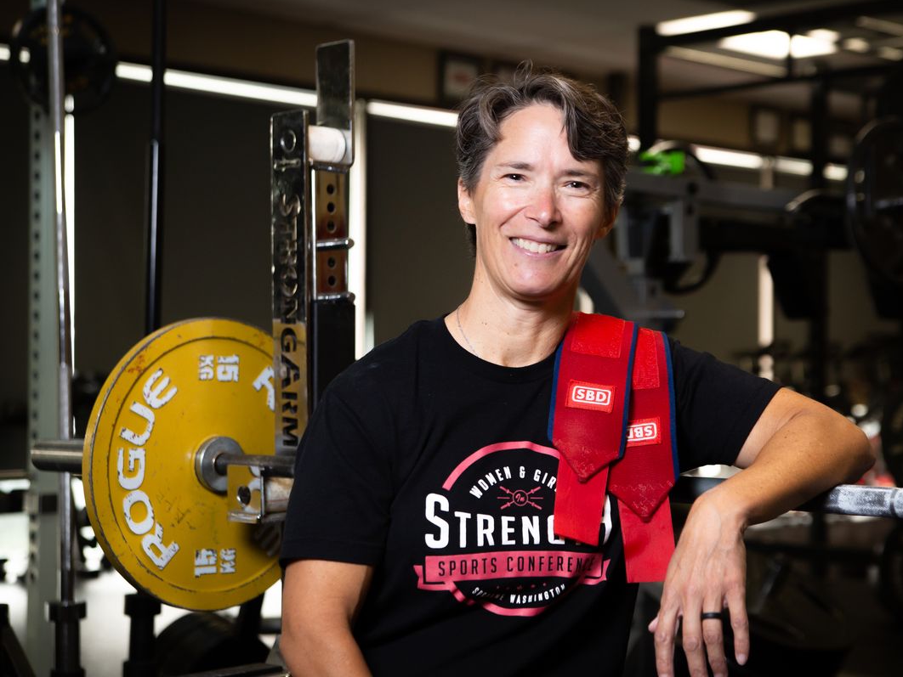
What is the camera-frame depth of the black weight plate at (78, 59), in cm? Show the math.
Opposite edges: (8, 61), (117, 61)
Actual span parallel to the image plane ≈ 30.1 cm
Span in the image = 117 − 8 = 109 px
Focal length ≈ 1120 px
Distance = focal length × actual span / span in the image = 1120 × 30.1 / 109 = 309.3 cm
